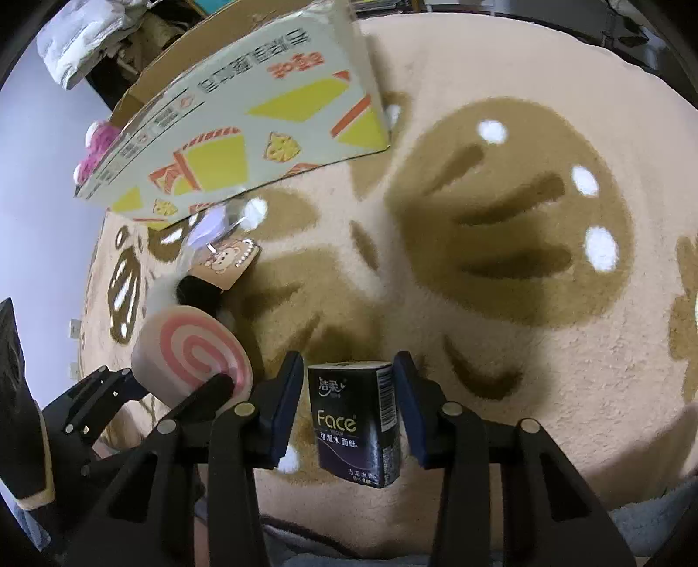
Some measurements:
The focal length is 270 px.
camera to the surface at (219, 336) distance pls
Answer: ~0.15 m
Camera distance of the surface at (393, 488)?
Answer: ~0.13 m
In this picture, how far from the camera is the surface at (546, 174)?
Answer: ~0.12 m
